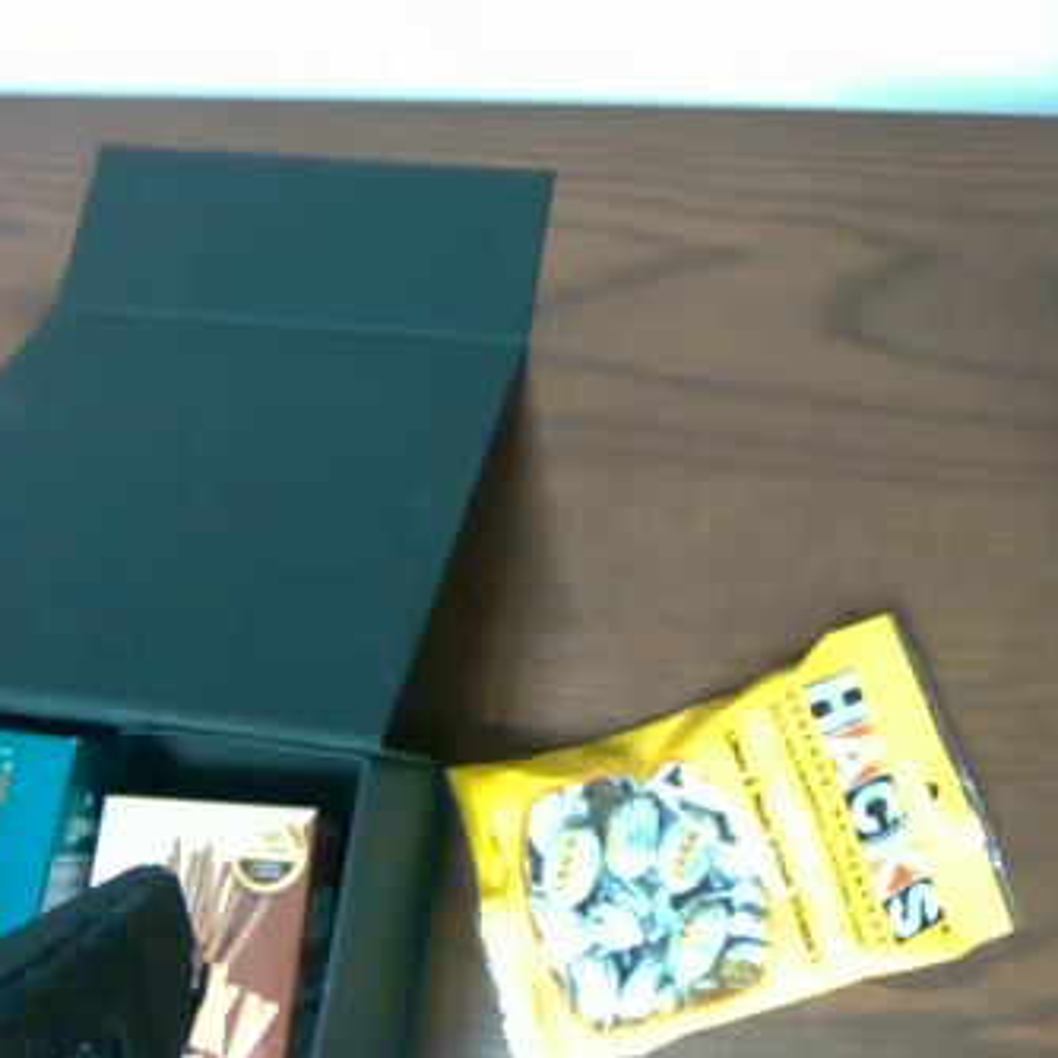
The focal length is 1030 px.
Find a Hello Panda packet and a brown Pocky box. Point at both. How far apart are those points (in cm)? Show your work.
Hello Panda packet: pixel (736, 856), depth ~ 33.5 cm
Brown Pocky box: pixel (229, 850), depth ~ 34.0 cm
Difference across the image ~ 16.8 cm
Depth difference = 34.0 - 33.5 = 0.5 cm
Straight-line distance = sqrt(difference across the image**2 + depth difference**2) = sqrt(16.8**2 + 0.5**2) = 16.8 cm
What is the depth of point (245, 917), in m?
0.334
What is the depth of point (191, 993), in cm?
9.8
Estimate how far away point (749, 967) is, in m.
0.328
